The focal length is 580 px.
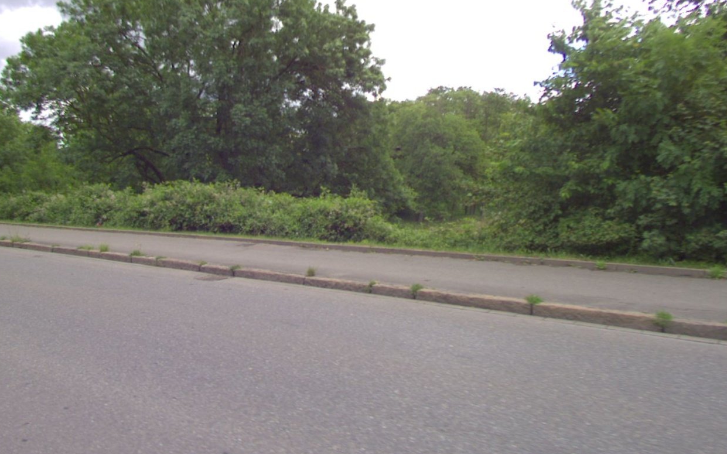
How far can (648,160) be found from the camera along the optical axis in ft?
32.8

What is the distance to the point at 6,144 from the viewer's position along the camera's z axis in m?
51.9

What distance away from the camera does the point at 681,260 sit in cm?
888

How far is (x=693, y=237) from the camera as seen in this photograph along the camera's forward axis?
9264 millimetres

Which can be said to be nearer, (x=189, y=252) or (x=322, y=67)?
(x=189, y=252)

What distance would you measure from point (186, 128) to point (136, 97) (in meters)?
4.92

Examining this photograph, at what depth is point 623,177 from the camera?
9.73 metres

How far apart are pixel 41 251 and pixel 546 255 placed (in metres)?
11.0

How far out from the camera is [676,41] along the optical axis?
888 cm

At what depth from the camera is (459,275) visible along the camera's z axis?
321 inches

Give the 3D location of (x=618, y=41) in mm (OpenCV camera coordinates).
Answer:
(4041, -2889, 9739)

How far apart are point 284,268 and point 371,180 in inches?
967

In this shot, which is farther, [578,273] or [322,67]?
[322,67]

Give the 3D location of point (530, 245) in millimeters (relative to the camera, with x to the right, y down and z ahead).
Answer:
(2802, 290, 10465)

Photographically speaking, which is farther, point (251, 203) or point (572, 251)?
point (251, 203)

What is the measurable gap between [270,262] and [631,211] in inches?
224

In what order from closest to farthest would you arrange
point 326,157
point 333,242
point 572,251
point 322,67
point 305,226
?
point 572,251, point 333,242, point 305,226, point 322,67, point 326,157

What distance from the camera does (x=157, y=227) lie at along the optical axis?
1639 centimetres

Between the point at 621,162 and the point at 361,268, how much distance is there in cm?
439

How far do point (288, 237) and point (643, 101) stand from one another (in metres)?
7.37

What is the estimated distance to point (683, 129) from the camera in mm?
8942

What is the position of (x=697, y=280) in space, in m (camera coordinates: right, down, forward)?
(3.87, 0.59, 7.45)

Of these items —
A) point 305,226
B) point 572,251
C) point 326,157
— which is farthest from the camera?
point 326,157
